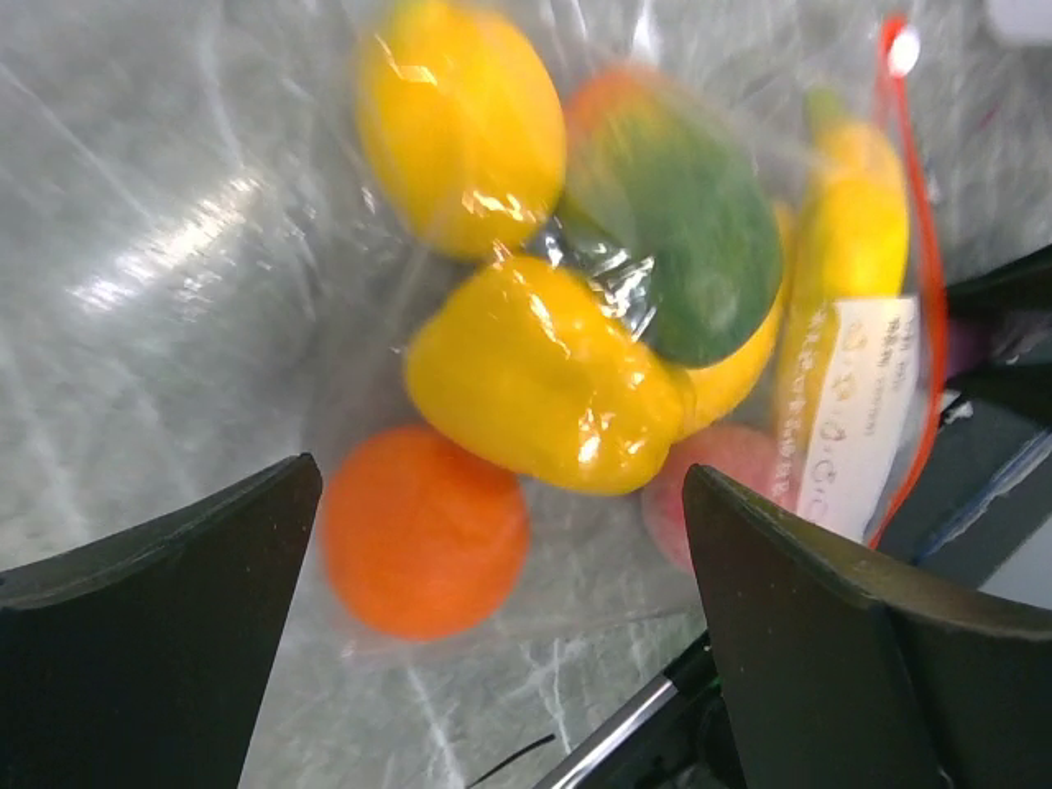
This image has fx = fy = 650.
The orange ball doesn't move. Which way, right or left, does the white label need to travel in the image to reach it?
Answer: left
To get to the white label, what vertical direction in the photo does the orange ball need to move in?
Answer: up
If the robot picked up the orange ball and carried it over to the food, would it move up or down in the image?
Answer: up
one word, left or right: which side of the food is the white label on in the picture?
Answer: right
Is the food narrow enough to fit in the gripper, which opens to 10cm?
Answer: yes
